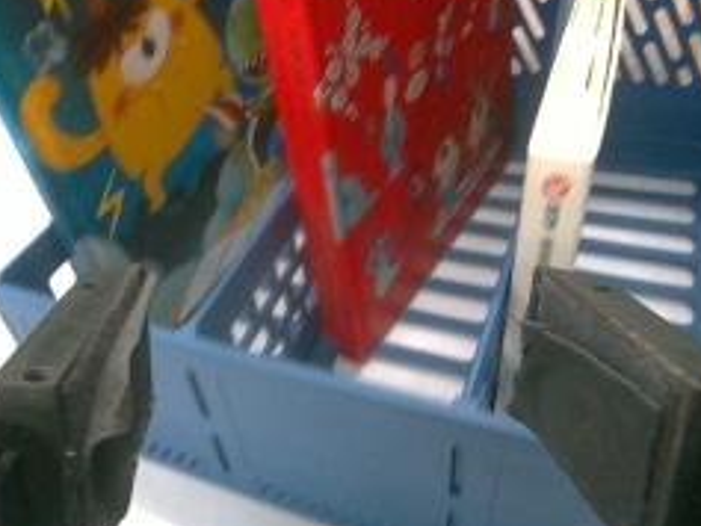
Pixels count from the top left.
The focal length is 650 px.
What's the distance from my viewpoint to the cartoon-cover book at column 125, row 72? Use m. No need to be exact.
Approximately 0.24 m.

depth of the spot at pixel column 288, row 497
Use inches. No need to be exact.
Roughly 9 in.

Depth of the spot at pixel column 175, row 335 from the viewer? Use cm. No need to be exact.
Roughly 19 cm from the viewpoint.

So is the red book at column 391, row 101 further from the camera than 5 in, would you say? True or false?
true

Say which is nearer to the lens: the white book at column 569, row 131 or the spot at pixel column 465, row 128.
The white book at column 569, row 131 sits closer.

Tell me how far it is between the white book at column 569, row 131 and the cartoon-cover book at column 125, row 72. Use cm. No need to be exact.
Roughly 17 cm in a straight line.

